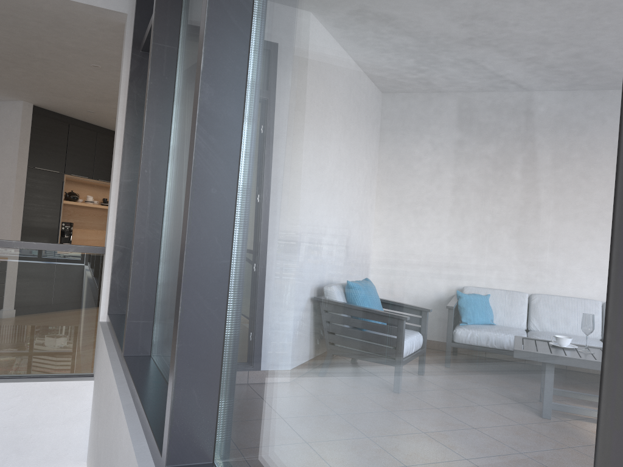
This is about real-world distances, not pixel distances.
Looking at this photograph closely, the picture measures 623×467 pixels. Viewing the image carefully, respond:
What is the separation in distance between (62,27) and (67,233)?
4.23 metres

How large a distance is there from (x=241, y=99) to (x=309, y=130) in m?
0.47

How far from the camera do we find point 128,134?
11.9 feet

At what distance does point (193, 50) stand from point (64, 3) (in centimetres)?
198

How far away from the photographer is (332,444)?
821 mm

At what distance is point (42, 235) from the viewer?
7.11 m

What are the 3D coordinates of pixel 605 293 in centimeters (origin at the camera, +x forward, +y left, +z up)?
(43, -23, -5)

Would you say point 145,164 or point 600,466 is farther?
point 145,164

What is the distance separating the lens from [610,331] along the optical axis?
0.28 m

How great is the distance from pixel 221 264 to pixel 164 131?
1.35m

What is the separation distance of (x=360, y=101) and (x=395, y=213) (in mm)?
215

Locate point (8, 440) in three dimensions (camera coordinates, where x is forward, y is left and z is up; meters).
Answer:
(3.44, 1.93, -1.32)

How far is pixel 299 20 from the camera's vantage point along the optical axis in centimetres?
111

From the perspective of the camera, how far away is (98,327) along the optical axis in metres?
3.72

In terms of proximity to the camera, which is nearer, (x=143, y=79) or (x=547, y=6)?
(x=547, y=6)

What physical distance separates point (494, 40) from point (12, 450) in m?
3.91

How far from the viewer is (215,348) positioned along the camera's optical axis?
1398 millimetres

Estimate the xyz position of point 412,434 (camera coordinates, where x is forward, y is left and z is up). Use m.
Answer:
(0.64, -0.12, -0.24)

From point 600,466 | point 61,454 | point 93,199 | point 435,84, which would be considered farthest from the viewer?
point 93,199

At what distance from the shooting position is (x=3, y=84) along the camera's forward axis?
5.93 meters

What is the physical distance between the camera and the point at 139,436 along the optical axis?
5.54ft

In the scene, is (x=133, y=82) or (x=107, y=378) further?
(x=133, y=82)

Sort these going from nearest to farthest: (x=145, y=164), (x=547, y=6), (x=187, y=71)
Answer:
1. (x=547, y=6)
2. (x=187, y=71)
3. (x=145, y=164)
